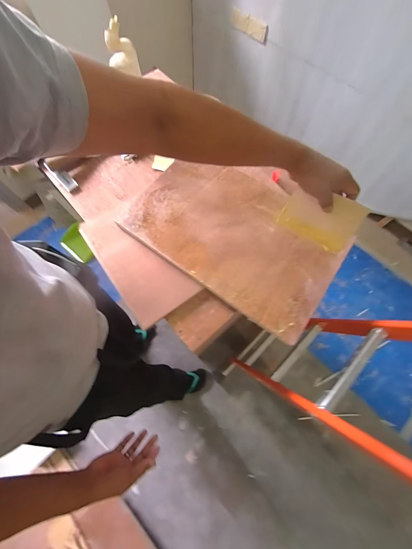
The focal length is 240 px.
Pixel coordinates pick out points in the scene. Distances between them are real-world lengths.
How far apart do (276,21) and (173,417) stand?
6.818ft

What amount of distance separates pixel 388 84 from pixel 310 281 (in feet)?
4.50

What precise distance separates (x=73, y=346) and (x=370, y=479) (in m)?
1.45

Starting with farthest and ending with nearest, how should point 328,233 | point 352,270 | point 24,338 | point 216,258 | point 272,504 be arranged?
point 352,270
point 272,504
point 216,258
point 328,233
point 24,338

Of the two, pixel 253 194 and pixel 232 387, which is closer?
pixel 253 194

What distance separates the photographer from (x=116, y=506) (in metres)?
1.00

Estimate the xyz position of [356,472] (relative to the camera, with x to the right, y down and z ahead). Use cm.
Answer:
(70.9, 93.1, 111.0)

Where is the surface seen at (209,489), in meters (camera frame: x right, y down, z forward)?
(0.015, 1.008, 1.105)

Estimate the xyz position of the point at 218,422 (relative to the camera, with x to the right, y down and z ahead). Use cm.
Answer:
(6.5, 74.4, 118.5)

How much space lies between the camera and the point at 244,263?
0.63m

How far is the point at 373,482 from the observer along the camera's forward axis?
1.07 meters

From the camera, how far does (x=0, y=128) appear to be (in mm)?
157

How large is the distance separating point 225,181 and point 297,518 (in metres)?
1.47

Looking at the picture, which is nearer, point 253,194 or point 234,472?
point 253,194

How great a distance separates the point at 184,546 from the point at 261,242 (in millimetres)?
1340

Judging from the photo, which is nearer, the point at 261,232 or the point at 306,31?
the point at 261,232

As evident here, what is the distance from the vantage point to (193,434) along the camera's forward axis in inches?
46.03

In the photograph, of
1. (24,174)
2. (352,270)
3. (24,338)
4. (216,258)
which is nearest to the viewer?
(24,338)

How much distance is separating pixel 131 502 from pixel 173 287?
1.14 metres

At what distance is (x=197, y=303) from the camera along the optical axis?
62.4cm

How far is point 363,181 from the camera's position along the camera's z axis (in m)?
1.37

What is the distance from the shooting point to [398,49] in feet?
3.66

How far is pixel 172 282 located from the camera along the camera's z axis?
62.5cm
